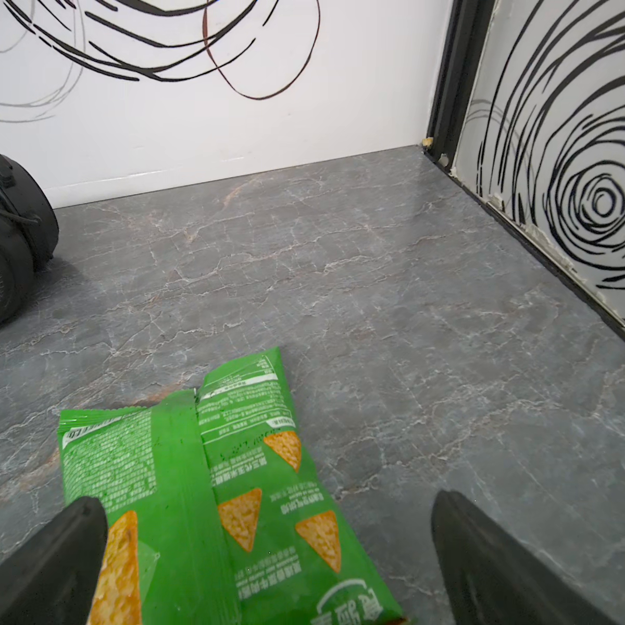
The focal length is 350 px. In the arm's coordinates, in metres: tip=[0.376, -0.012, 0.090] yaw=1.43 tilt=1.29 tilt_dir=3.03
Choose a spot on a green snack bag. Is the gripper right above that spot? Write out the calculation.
Green snack bag: at (308, 578)
Where the gripper would land: (276, 560)
Gap right in the picture: about 0.012 m
Gap up in the picture: about -0.004 m
Picture right, in the arm's axes = (cos(yaw), sin(yaw)) = (cos(1.43), sin(1.43)) = (0.140, 0.990)
Picture up, in the arm's axes = (-sin(yaw), cos(yaw)) = (-0.990, 0.140)
Move = gap right * picture right + gap up * picture up = 0.012 * (0.140, 0.990) + (-0.004) * (-0.990, 0.140) = (0.006, 0.011) m
Goal = tip + move = (0.376, -0.012) + (0.006, 0.011) = (0.382, -0.001) m
Length of the move = sqrt(0.006^2 + 0.011^2) = 0.013 m
Lined up (within 0.02 m)? 0.013 < 0.02, so yes
